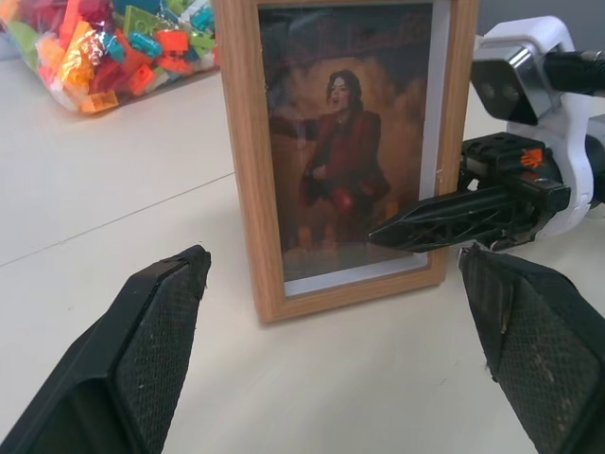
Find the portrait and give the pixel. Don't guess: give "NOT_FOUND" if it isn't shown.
(x=351, y=142)

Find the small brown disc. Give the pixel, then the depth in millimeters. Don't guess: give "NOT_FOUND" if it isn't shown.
NOT_FOUND

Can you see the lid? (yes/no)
no

